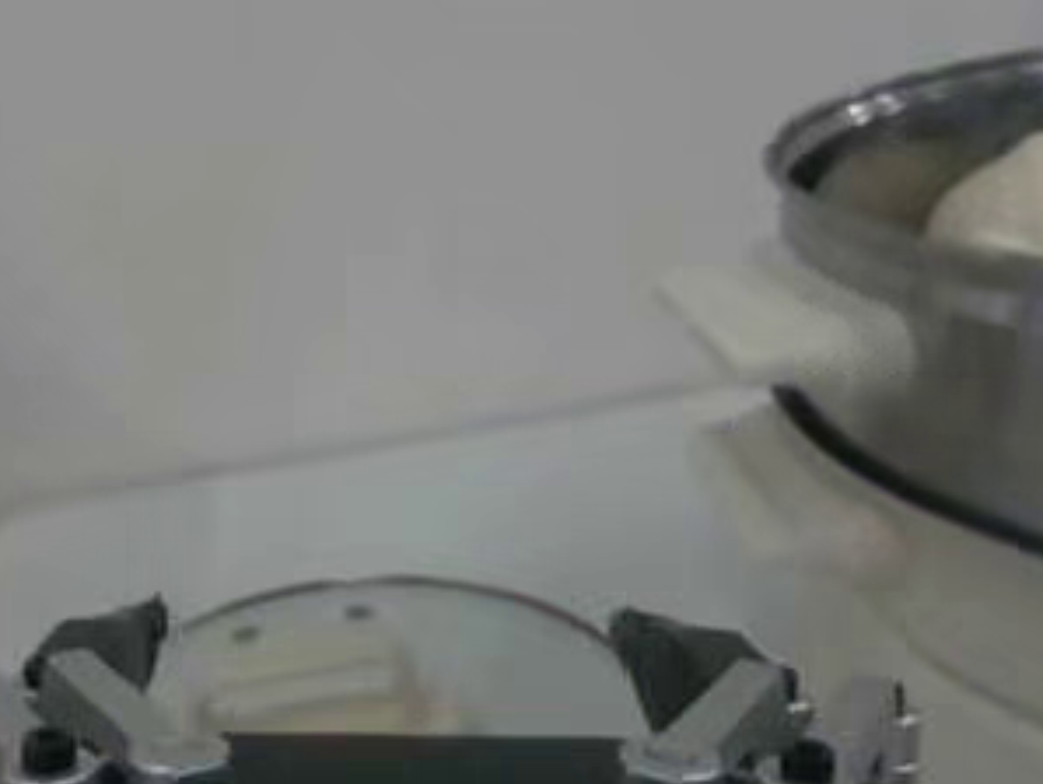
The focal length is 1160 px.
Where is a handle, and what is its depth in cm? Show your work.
Position in the image: (785, 327)
Opposite edges: (675, 307), (908, 326)
Apparent size = √((908 − 675)² + (326 − 307)²) = 234 px
Real size ≈ 6.6 cm
Depth = focal length × real size / apparent size = 1160 × 6.6 / 234 = 32.7 cm
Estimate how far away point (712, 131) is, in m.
0.646
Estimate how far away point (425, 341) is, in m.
0.689
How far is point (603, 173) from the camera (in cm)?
65.4
